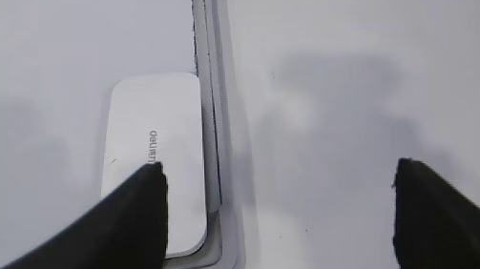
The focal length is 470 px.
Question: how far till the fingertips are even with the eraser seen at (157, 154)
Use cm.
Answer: Still 15.6 centimetres.

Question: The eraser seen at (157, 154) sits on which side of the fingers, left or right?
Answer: Going by the photo, left.

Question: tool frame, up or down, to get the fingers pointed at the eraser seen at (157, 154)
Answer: The gripper should go down.

